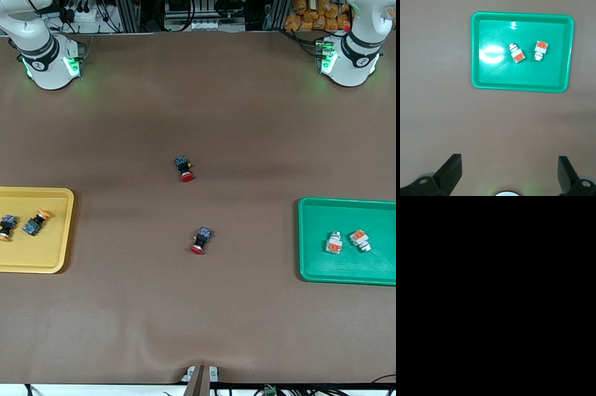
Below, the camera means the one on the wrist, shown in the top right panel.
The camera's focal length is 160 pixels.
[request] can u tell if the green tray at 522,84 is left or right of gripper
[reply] right
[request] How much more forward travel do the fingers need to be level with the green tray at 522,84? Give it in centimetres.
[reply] about 43.9 centimetres
